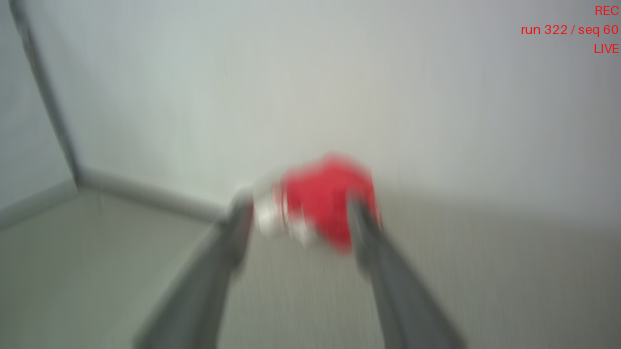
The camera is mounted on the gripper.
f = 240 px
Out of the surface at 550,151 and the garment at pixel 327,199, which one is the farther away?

The surface at 550,151

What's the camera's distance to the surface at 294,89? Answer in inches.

25.4 in

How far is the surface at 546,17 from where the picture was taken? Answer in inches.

16.5 in

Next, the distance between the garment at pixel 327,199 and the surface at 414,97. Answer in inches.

15.6 in

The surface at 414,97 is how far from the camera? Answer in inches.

21.8 in

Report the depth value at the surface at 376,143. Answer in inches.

24.9 in

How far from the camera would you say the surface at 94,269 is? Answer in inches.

29.5 in

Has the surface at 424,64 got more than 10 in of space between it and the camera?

Yes

